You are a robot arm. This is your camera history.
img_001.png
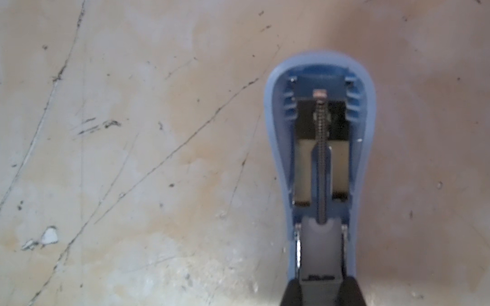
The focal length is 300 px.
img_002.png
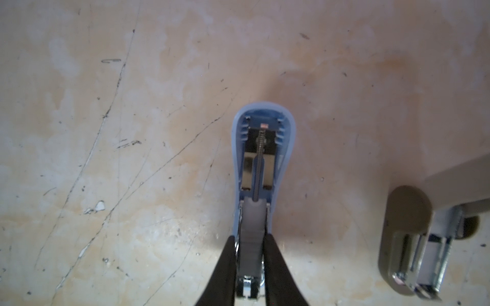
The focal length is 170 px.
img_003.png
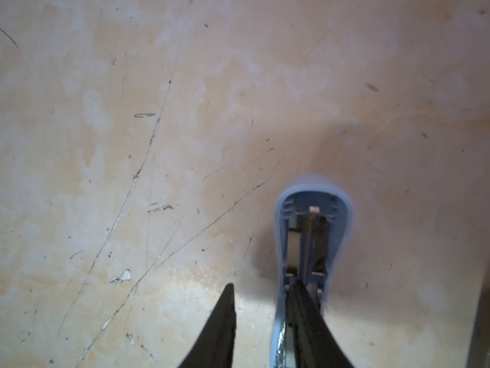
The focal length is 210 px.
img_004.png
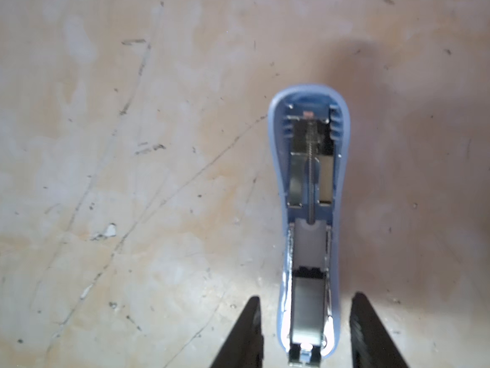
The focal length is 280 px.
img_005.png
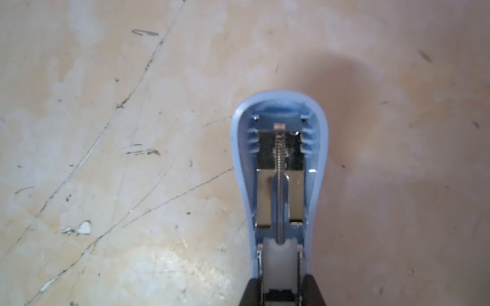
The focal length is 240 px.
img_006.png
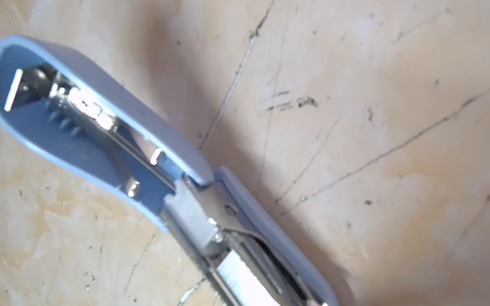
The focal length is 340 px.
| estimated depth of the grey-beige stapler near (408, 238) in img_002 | 4.0 inches |
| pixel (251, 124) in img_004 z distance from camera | 5.3 inches |
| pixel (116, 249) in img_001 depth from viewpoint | 5.3 inches |
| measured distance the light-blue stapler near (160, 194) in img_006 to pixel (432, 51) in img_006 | 3.2 inches |
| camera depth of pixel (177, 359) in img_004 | 6.3 inches |
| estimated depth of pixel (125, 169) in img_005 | 4.7 inches |
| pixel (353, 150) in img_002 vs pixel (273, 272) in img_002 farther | Pixel (353, 150) in img_002 |
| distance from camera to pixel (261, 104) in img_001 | 4.5 inches |
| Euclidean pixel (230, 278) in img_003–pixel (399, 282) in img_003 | 3.5 inches |
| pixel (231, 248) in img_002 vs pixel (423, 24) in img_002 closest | Pixel (231, 248) in img_002 |
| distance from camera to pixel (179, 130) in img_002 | 4.4 inches |
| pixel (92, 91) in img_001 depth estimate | 5.1 inches |
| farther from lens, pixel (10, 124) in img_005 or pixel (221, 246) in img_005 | Pixel (10, 124) in img_005 |
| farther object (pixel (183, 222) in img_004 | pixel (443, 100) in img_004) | Pixel (183, 222) in img_004 |
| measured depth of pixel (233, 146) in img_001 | 4.7 inches |
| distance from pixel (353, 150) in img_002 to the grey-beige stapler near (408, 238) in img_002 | 2.2 inches |
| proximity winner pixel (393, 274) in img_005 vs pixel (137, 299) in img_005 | Pixel (393, 274) in img_005 |
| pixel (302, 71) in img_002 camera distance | 4.3 inches |
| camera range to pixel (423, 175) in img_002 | 4.4 inches |
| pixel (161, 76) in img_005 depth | 4.6 inches |
